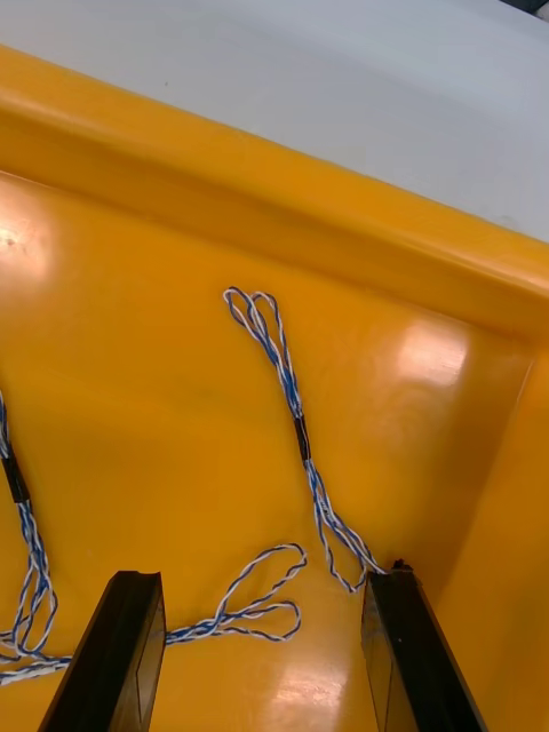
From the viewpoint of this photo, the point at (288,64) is 7.2 inches away.
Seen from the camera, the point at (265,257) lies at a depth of 7.3 inches.
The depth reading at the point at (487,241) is 5.0 inches.
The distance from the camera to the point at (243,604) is 7.9 inches.
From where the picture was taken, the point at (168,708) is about 8.0 inches away.
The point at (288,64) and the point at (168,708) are 11.2 inches apart.
